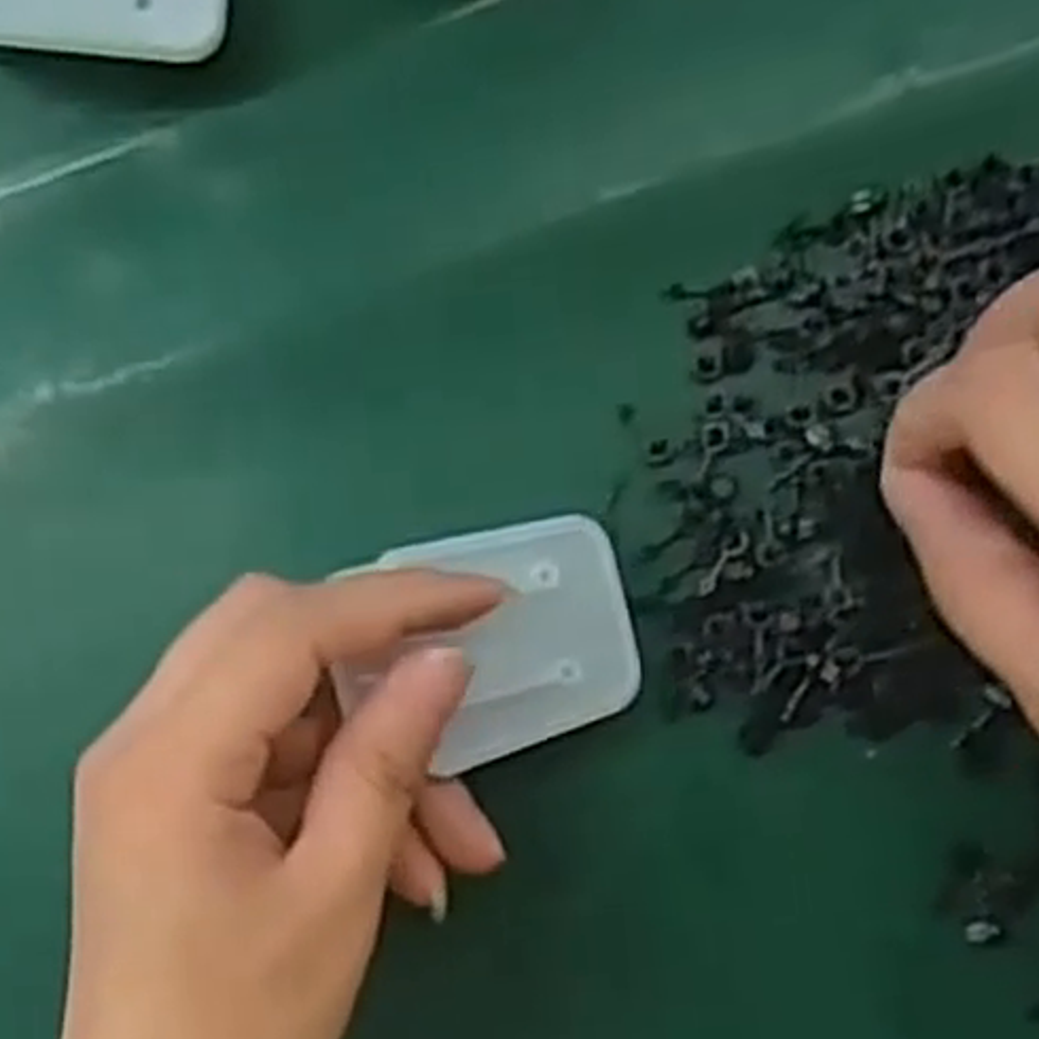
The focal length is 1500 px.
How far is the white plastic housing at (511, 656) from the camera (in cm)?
31.2
